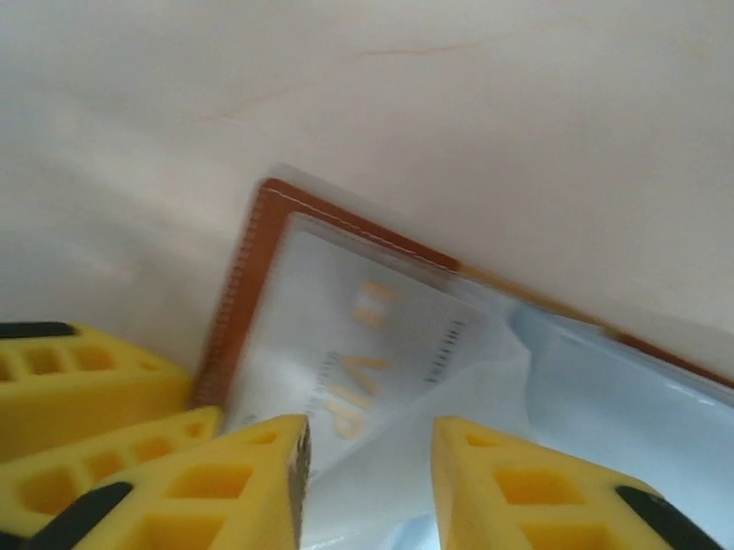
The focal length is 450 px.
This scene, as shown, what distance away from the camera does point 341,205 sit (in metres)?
0.125

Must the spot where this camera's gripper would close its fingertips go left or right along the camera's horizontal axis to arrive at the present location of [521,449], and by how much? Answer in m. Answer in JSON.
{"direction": "right", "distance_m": 0.025}

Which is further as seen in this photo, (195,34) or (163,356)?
(163,356)

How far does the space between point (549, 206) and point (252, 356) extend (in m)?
0.093

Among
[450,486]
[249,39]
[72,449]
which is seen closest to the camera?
[450,486]

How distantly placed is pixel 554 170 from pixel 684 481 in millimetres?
82

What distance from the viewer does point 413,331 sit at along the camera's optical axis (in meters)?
0.119

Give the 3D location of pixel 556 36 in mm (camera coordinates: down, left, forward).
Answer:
(-57, -46, 106)

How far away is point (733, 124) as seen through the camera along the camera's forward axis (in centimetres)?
10.1

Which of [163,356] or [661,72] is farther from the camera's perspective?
[163,356]

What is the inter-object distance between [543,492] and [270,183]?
0.324 ft

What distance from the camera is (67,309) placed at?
153 millimetres

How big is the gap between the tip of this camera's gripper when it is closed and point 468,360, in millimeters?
35

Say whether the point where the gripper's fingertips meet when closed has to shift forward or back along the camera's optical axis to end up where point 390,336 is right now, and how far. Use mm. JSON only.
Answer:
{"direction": "forward", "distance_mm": 27}

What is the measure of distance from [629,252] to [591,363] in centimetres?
2.9

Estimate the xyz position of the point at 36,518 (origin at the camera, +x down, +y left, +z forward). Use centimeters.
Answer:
(4.7, 6.3, 8.6)

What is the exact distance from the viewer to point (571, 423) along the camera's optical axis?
113 millimetres

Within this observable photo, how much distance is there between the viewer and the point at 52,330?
0.412 ft

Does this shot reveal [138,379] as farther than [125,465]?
Yes

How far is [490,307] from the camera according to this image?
0.116 m

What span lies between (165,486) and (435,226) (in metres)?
0.085

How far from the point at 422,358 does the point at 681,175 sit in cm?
7.6

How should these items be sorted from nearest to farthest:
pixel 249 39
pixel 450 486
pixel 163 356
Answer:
pixel 450 486
pixel 249 39
pixel 163 356

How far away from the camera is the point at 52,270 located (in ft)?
0.497

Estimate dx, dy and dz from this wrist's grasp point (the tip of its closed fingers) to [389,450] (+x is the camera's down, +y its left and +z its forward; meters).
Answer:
(0.015, -0.005, 0.030)

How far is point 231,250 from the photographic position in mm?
135

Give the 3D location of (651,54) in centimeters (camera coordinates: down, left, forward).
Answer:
(-5.1, -6.6, 10.2)
